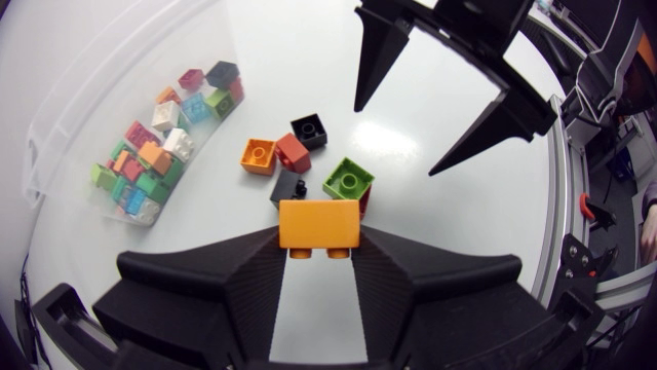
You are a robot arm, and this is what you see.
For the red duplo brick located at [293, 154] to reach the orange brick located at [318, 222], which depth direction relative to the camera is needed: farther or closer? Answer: closer
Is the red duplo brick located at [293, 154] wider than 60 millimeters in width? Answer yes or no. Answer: No.
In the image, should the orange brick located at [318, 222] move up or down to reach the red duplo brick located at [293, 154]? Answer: up
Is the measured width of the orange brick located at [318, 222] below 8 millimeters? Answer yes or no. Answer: No.
